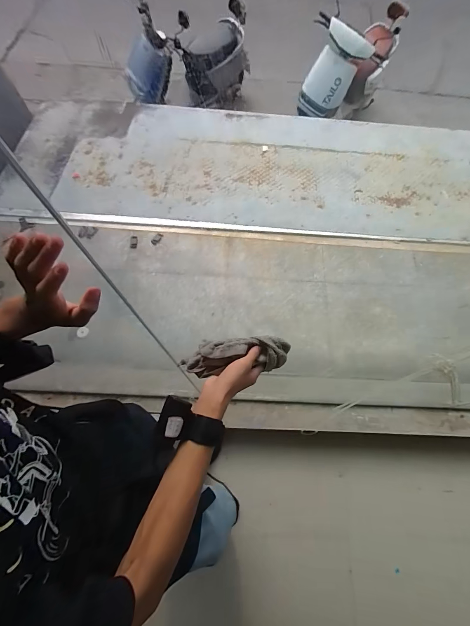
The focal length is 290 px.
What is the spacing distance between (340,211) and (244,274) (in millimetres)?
844

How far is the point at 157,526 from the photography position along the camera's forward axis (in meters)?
0.36

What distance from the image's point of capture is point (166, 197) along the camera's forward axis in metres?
2.07

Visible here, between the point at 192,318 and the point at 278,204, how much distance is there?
100.4cm

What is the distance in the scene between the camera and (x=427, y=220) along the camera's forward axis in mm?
1955

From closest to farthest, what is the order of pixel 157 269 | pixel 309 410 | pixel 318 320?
pixel 309 410
pixel 318 320
pixel 157 269

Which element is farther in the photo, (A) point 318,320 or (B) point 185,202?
(B) point 185,202

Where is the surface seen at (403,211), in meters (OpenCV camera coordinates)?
(1.208, -0.731, 2.008)

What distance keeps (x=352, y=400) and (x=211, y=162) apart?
1905mm

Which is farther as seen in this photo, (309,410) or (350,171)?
(350,171)

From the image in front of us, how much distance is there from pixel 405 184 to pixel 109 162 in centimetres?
218.1

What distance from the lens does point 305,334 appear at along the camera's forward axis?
162.4cm

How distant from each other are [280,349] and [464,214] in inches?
88.32

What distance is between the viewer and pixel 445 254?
180.8 cm

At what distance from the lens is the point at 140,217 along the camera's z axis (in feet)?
6.58

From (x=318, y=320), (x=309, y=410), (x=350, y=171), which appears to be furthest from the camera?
(x=350, y=171)

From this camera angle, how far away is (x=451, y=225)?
6.239 feet

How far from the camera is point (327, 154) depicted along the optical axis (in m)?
2.29

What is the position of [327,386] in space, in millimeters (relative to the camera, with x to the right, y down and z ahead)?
(436, 345, 1321)

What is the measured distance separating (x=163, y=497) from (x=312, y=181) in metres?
2.24

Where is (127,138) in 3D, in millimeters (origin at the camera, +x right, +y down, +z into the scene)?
(-801, -1314, 2352)

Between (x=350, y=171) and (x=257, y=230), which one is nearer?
(x=257, y=230)

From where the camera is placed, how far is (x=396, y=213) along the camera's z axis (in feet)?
6.52
